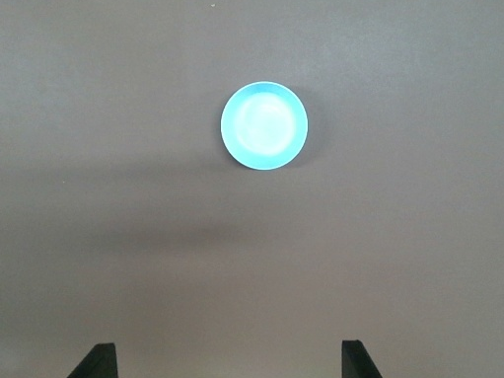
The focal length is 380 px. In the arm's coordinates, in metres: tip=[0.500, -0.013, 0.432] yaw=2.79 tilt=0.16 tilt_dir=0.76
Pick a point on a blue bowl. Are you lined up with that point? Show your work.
Blue bowl: at (264, 117)
Going straight down, the gripper lands at: (264, 176)
Gap right in the image: about 0.001 m
Gap up in the image: about 0.087 m
Image right, in the arm's axes = (cos(yaw), sin(yaw)) = (cos(2.79), sin(2.79)) = (-0.939, 0.344)
Image up, in the arm's axes = (-sin(yaw), cos(yaw)) = (-0.344, -0.939)
Move = gap right * image right + gap up * image up = 0.001 * (-0.939, 0.344) + 0.087 * (-0.344, -0.939) = (-0.031, -0.081) m
Target = tip + move = (0.500, -0.013) + (-0.031, -0.081) = (0.469, -0.094) m
Length of the move = sqrt((-0.031)^2 + (-0.081)^2) = 0.087 m
Lined up (within 0.02 m)? 0.087 >= 0.02, so no
